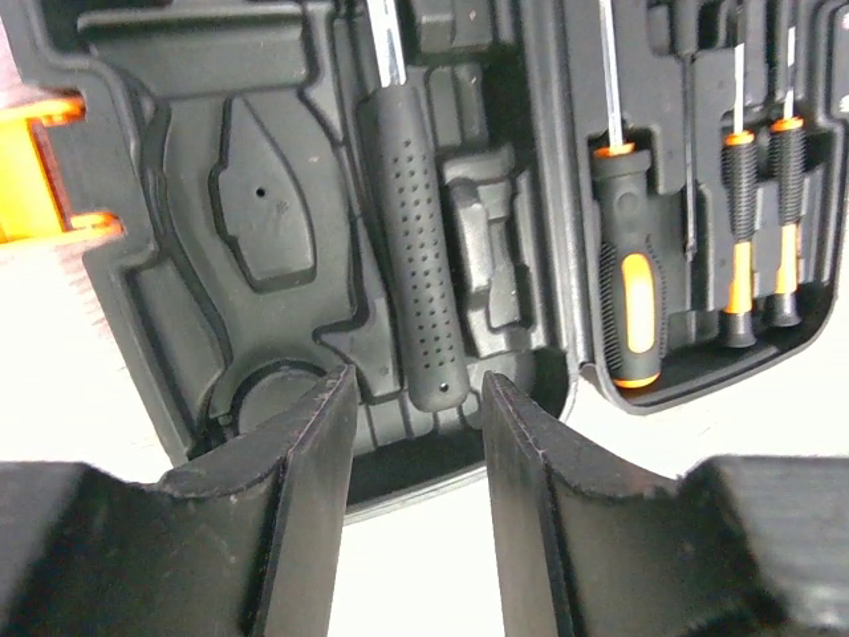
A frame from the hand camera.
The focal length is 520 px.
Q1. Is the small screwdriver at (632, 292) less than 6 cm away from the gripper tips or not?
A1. No.

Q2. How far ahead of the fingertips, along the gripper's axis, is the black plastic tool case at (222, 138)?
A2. 5.9 cm.

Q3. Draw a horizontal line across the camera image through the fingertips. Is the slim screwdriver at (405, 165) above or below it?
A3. Above.

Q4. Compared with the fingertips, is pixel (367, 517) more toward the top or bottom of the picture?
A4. Bottom.

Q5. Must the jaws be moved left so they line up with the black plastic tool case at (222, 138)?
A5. Yes.

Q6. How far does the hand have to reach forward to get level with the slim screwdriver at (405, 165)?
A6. 6.1 cm.

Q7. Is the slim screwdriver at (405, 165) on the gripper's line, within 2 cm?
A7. No.

